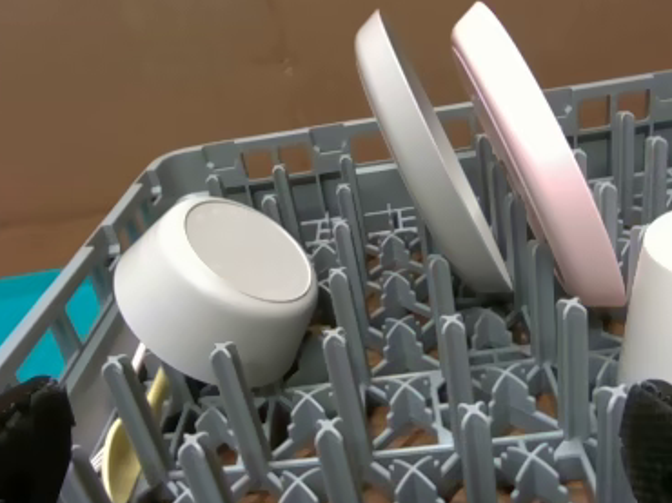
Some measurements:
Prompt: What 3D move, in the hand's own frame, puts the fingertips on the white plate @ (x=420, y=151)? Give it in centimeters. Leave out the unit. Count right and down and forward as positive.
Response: [3.4, 2.5, 18.7]

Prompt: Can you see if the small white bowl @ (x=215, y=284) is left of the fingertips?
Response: Yes

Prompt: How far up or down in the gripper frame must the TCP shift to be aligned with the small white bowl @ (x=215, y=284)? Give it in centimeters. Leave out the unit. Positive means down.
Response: 9.2

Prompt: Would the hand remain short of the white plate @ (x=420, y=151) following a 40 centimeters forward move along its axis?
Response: No

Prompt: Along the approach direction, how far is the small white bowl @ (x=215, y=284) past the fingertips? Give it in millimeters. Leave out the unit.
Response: 178

